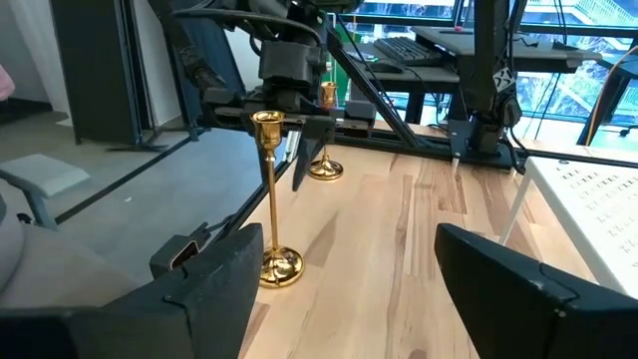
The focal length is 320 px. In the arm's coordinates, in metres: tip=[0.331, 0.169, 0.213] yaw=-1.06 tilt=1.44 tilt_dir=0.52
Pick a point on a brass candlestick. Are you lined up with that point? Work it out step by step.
Brass candlestick: pixel (282, 264)
Going straight down, the gripper lands: below the picture
Gap right in the picture ≈ -0.062 m
Gap up in the picture ≈ 0.204 m
Picture right, in the arm's axes = (cos(yaw), sin(yaw)) = (cos(-1.06), sin(-1.06)) = (0.489, -0.872)
Picture up, in the arm's axes = (-sin(yaw), cos(yaw)) = (0.872, 0.489)
Move = gap right · picture right + gap up · picture up = -0.062 · (0.489, -0.872) + 0.204 · (0.872, 0.489) = (0.148, 0.154) m
Target = tip + move = (0.331, 0.169) + (0.148, 0.154) = (0.479, 0.323) m
Length of the move = √(0.148² + 0.154²) = 0.214 m
Lined up (within 0.02 m)? 0.214 ≥ 0.02, so no
